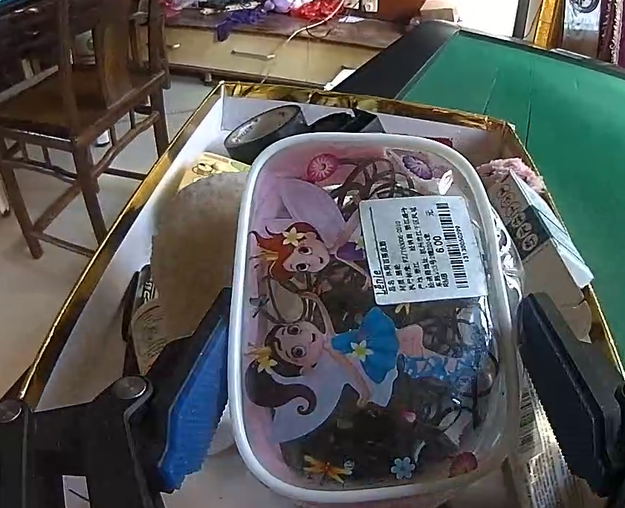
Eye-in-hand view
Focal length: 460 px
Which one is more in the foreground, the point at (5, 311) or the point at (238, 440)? point at (238, 440)
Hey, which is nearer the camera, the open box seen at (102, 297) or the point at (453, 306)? point at (453, 306)
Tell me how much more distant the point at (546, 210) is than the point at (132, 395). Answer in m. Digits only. 0.140
